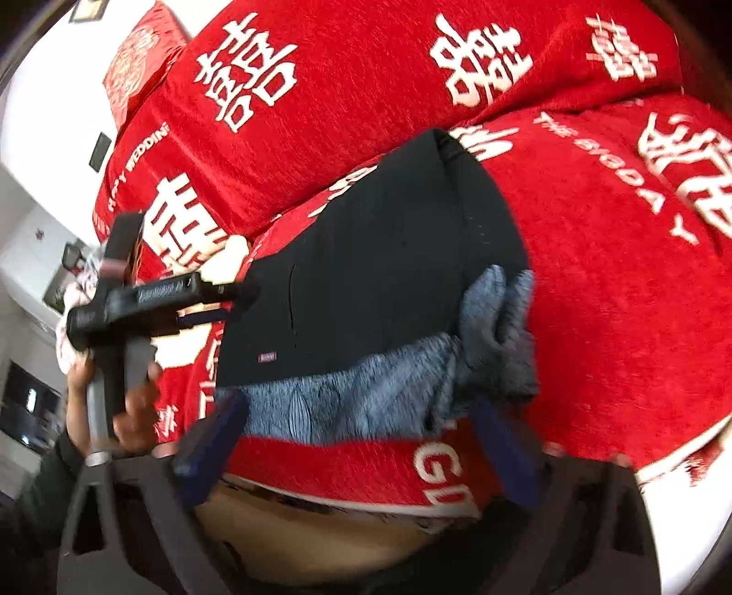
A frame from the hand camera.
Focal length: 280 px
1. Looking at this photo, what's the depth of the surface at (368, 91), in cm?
37.3cm
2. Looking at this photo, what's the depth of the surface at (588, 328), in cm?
14.5cm
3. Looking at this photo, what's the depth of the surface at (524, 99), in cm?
31.3cm
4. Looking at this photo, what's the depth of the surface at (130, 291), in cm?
15.7cm
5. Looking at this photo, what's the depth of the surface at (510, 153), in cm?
28.3cm
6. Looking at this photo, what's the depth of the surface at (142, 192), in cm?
60.3cm
